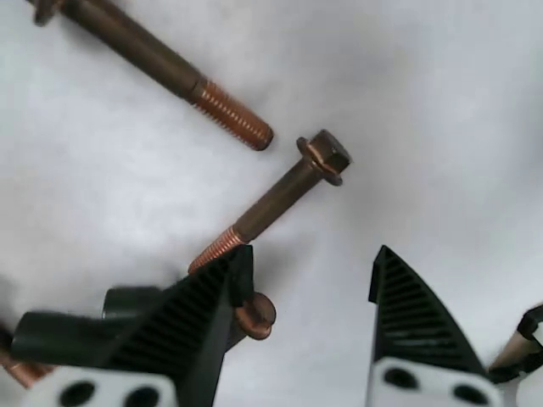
1. depth from camera for the surface at <153, 23>
[1] 18.6cm [2] 3.8cm [3] 6.4cm [4] 11.0cm
[4]
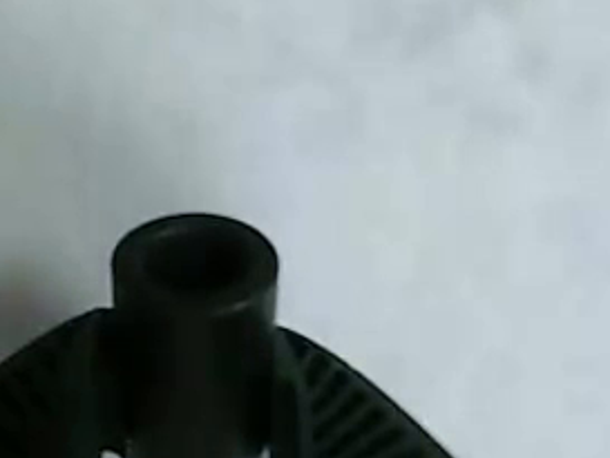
2. depth from camera for the surface at <432, 186>
[1] 7.1cm [2] 3.3cm [3] 15.1cm
[3]
